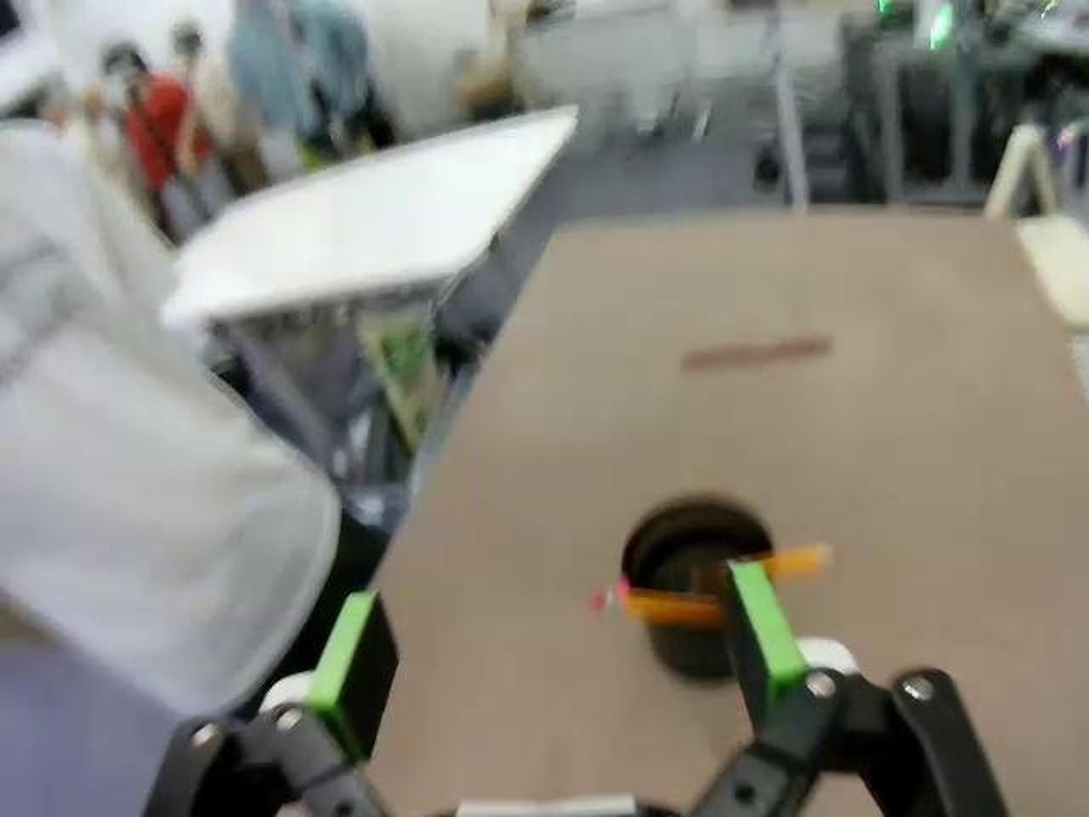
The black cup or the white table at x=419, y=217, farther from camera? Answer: It would be the white table.
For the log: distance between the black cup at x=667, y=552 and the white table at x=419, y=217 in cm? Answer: ~83.4 cm
